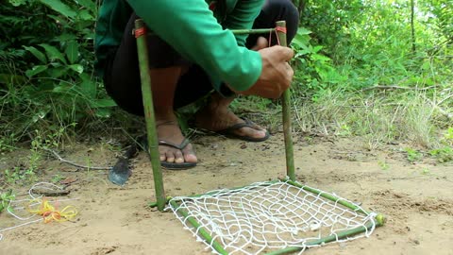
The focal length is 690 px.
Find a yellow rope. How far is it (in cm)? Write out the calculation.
Pixel: (53, 212)
Edge pixels: (27, 207), (75, 215)
Apparent size = sqrt((75 - 27)**2 + (215 - 207)**2) = 49 px
Real size ~ 12.0 cm
Depth = focal length * real size / apparent size = 690 * 12.0 / 49 = 169.0 cm
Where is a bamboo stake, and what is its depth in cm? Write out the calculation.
Pixel: (150, 113)
Edge pixels: (139, 19), (161, 210)
Apparent size = sqrt((161 - 139)**2 + (210 - 19)**2) = 192 px
Real size ~ 48.5 cm
Depth = focal length * real size / apparent size = 690 * 48.5 / 192 = 174.3 cm
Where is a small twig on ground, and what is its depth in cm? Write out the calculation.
Pixel: (76, 164)
Edge pixels: (43, 148), (110, 168)
Apparent size = sqrt((110 - 43)**2 + (168 - 148)**2) = 70 px
Real size ~ 21.7 cm
Depth = focal length * real size / apparent size = 690 * 21.7 / 70 = 213.9 cm
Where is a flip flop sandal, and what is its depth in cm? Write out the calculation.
Pixel: (243, 137)
Edge pixels: (215, 131), (269, 134)
Apparent size = sqrt((269 - 215)**2 + (134 - 131)**2) = 54 px
Real size ~ 18.7 cm
Depth = focal length * real size / apparent size = 690 * 18.7 / 54 = 238.9 cm
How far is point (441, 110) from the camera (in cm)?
251.6
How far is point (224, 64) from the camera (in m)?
1.611
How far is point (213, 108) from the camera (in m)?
2.401
